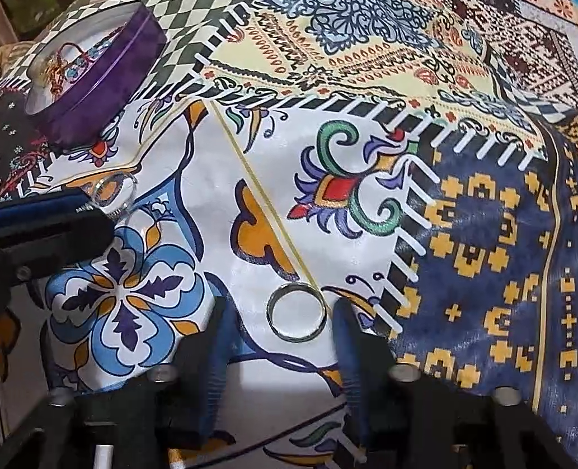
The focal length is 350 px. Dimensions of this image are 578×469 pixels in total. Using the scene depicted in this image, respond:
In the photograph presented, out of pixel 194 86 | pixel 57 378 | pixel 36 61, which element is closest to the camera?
pixel 57 378

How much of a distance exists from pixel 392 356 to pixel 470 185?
0.245 feet

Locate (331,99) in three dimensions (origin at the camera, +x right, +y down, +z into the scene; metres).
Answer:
(0.018, -0.056, 0.135)

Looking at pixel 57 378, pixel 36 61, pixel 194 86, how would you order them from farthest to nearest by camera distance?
pixel 36 61
pixel 194 86
pixel 57 378

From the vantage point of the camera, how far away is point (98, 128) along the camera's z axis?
0.17 m

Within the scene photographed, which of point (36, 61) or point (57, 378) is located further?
point (36, 61)

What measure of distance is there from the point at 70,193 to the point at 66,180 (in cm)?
5.5

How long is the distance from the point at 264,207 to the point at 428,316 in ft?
0.25

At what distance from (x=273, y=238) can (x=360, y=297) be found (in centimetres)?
4.0

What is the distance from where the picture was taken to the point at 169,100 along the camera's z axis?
0.15 metres

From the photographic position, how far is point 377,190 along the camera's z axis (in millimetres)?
129

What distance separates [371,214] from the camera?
0.13 m

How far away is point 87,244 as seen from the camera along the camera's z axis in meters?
0.10

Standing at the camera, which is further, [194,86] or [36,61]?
[36,61]

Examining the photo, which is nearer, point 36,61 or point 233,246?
point 233,246

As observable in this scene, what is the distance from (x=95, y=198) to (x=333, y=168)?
0.11 metres

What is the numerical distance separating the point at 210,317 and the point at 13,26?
1.86 m

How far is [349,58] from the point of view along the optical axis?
0.17 metres

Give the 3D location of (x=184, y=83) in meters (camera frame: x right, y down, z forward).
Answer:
(-0.051, -0.074, 0.153)

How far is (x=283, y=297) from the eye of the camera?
12.5 centimetres

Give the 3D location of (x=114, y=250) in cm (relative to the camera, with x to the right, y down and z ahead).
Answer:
(-7.5, 0.7, 13.6)

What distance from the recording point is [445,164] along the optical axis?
0.413 feet

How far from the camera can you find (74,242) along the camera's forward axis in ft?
0.32
